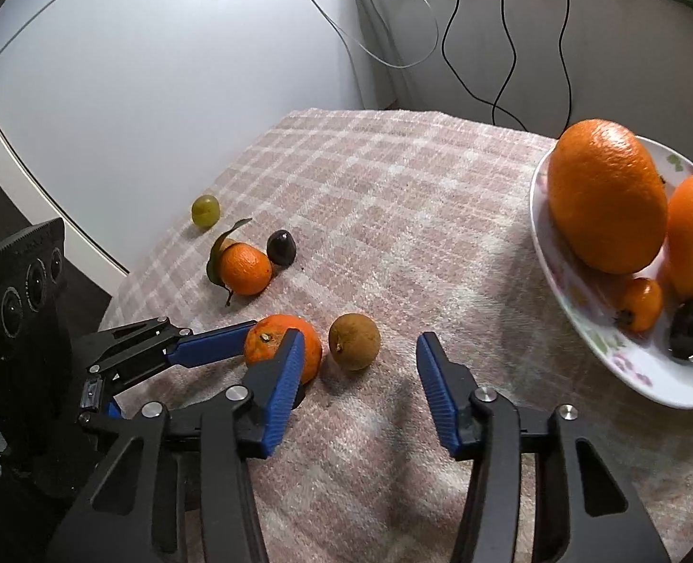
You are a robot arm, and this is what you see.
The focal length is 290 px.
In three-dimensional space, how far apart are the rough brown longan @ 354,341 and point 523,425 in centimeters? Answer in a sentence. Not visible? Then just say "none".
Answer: The estimated distance from point 523,425 to the rough brown longan @ 354,341 is 8.1 cm.
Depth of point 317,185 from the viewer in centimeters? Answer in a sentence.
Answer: The range from the camera to point 317,185 is 24.8 cm.
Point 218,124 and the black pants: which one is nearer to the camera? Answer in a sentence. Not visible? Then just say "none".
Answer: none
